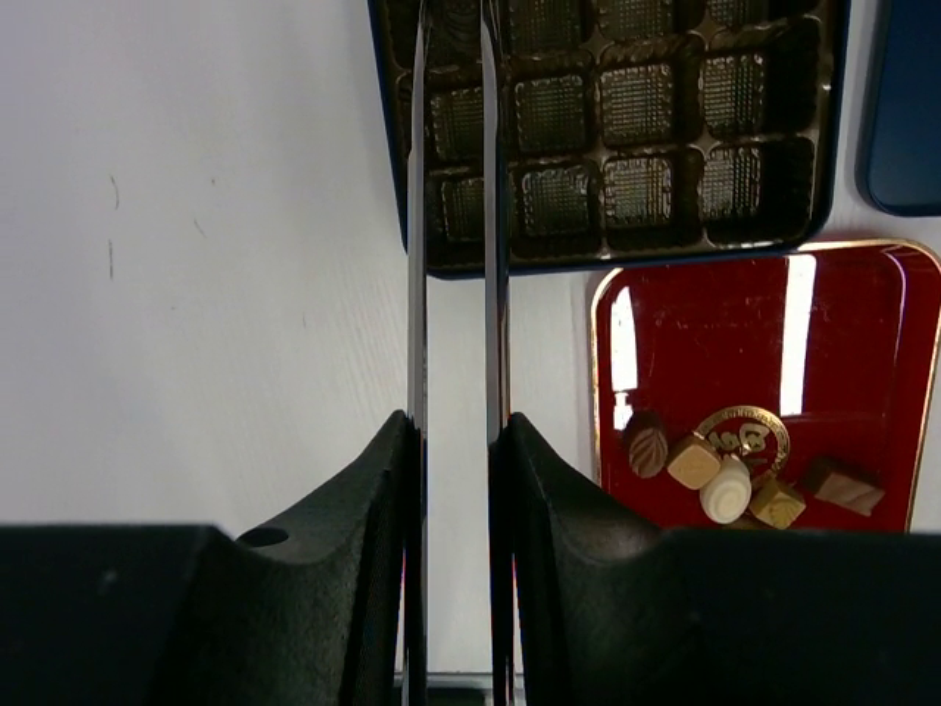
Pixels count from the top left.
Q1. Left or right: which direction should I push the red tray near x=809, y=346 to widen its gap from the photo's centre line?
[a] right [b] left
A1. a

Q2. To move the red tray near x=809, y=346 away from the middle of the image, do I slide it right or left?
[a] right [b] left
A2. a

